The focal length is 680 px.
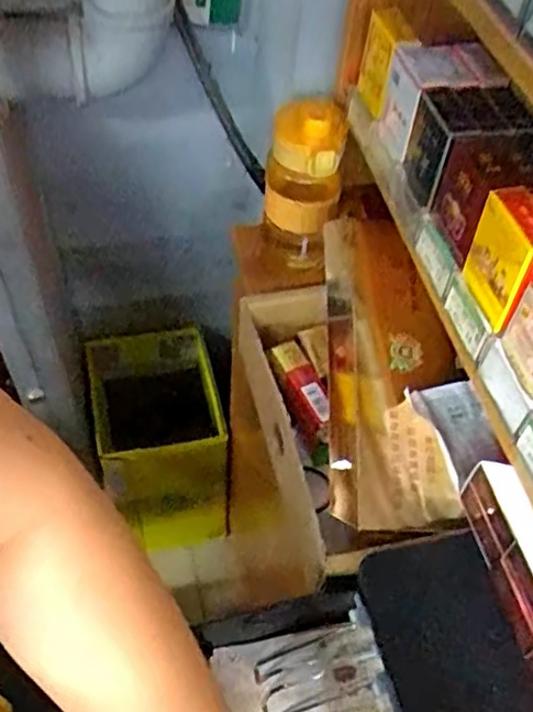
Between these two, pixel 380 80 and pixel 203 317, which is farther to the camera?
pixel 203 317

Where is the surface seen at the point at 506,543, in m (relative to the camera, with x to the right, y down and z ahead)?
(0.149, 0.117, 0.424)

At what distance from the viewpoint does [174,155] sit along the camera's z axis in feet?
2.978

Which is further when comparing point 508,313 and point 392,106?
point 392,106

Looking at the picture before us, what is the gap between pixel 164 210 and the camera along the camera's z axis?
1.010 meters

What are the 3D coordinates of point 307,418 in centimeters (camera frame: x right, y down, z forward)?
(3.5, 5.4, 58.8)

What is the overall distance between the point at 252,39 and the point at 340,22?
27.2 centimetres

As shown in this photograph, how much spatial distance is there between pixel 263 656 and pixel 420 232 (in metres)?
0.334

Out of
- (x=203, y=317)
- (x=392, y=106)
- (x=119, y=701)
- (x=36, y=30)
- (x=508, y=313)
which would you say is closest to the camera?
(x=119, y=701)

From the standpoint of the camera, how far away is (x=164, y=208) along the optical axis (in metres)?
1.007

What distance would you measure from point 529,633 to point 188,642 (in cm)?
21.0

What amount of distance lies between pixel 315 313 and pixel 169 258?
1.667 feet

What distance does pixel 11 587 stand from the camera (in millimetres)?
302

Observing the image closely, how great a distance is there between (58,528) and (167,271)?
85.1 cm

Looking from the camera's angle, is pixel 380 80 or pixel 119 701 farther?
pixel 380 80

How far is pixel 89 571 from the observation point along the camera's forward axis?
0.310m

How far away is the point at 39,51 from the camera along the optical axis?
715 millimetres

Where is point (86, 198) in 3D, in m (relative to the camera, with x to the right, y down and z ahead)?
(-0.266, -0.231, 1.011)

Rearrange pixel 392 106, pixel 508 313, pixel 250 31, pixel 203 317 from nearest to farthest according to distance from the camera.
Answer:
pixel 508 313, pixel 392 106, pixel 250 31, pixel 203 317

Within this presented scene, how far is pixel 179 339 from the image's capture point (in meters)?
1.224

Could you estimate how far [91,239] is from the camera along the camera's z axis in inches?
42.13

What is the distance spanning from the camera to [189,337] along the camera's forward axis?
1.215 meters

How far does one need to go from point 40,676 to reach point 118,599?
0.057m
